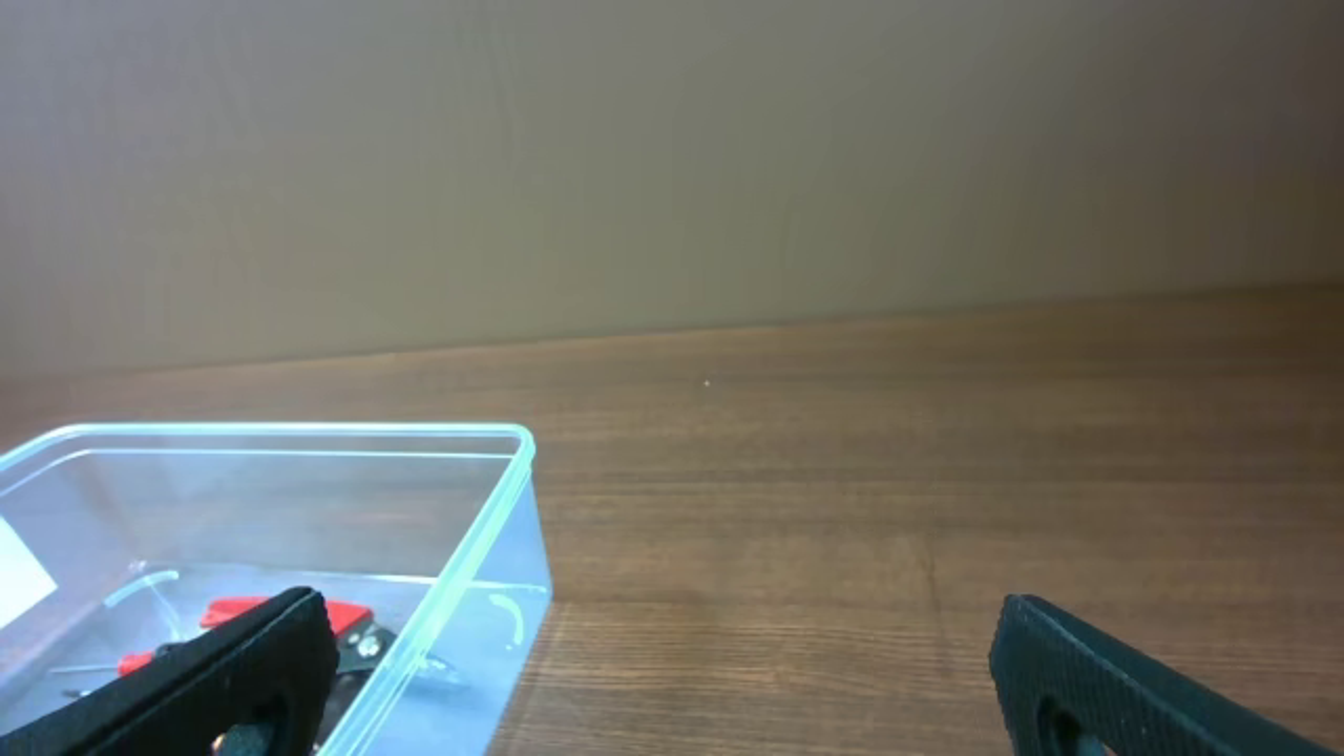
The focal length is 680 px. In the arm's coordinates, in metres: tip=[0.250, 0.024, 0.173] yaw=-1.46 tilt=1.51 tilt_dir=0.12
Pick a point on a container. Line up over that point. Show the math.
Container: pixel (164, 517)
Spot straight below the gripper: below the image
Error right in the image ~ -0.324 m
Error up in the image ~ 0.249 m
Image right, in the arm's axes = (cos(yaw), sin(yaw)) = (cos(-1.46), sin(-1.46)) = (0.111, -0.994)
Image up, in the arm's axes = (-sin(yaw), cos(yaw)) = (0.994, 0.111)
Move = error right * image right + error up * image up = -0.324 * (0.111, -0.994) + 0.249 * (0.994, 0.111) = (0.212, 0.350) m
Goal = tip + move = (0.250, 0.024) + (0.212, 0.350) = (0.462, 0.374) m
Length of the move = sqrt(0.212**2 + 0.350**2) = 0.409 m
Lined up before the move (within 0.02 m)? 0.409 >= 0.02, so no
